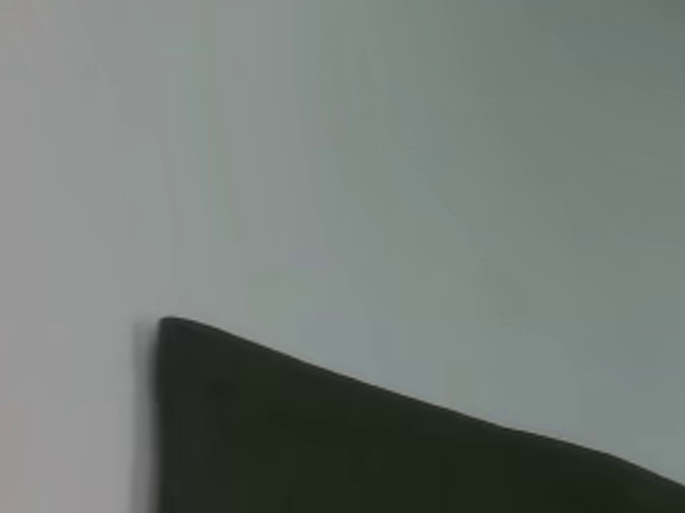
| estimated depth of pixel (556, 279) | 520 millimetres |
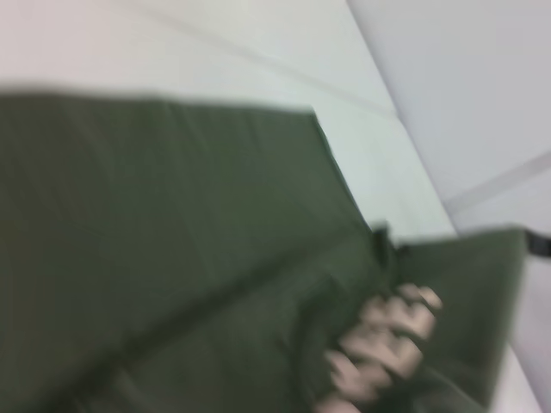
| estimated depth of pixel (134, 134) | 393 millimetres |
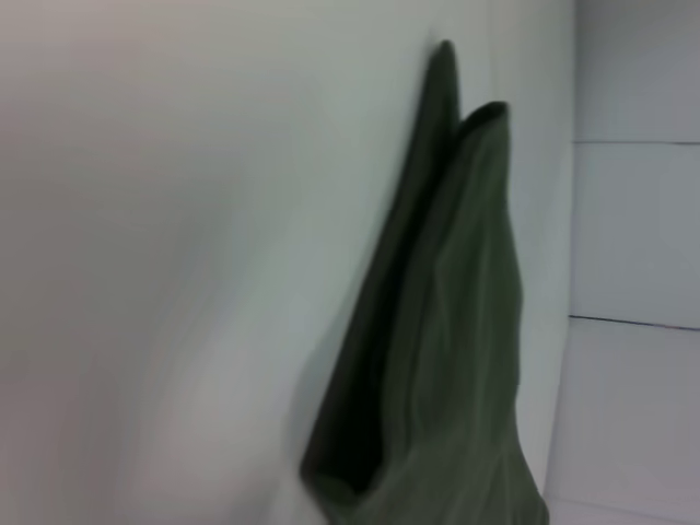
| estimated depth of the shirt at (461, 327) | 269 millimetres |
